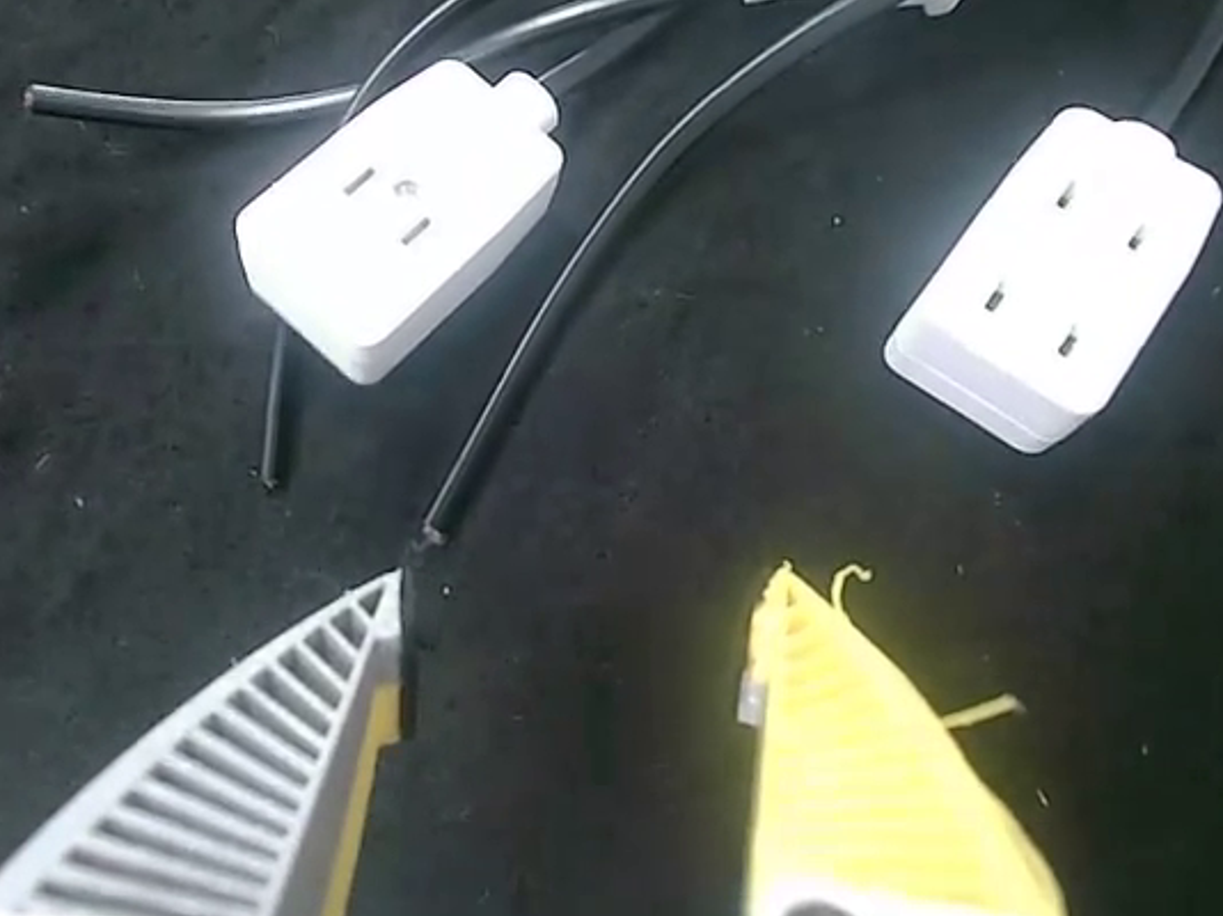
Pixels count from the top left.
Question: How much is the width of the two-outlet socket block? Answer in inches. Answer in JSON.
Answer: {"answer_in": 1}

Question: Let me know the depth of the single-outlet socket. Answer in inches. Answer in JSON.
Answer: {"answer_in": 6}

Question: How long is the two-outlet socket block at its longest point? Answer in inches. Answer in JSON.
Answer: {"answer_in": 2}

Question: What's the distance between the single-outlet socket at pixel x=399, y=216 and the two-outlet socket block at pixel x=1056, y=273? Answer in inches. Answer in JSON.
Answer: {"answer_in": 4}

